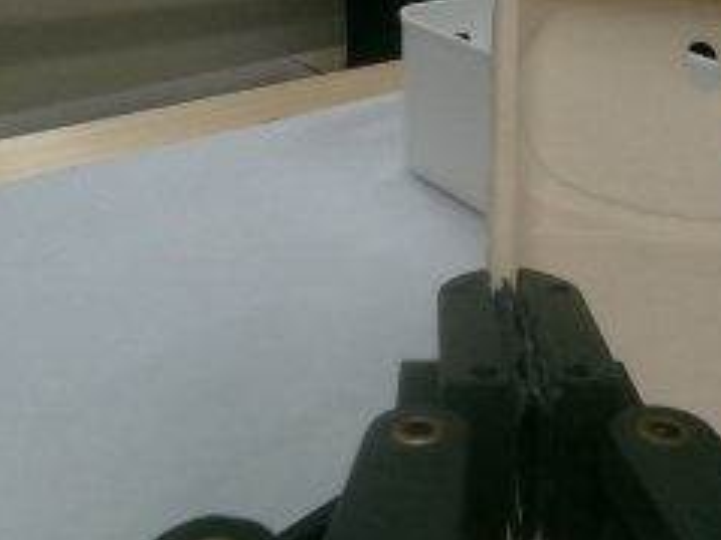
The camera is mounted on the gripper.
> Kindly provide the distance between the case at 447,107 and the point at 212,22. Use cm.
I get 138.9 centimetres.
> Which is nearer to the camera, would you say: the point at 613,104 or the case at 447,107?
Should be the point at 613,104.
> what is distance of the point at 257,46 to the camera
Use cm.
Roughly 169.2 centimetres.
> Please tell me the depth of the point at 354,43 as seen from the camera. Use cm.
Looks like 141.7 centimetres.
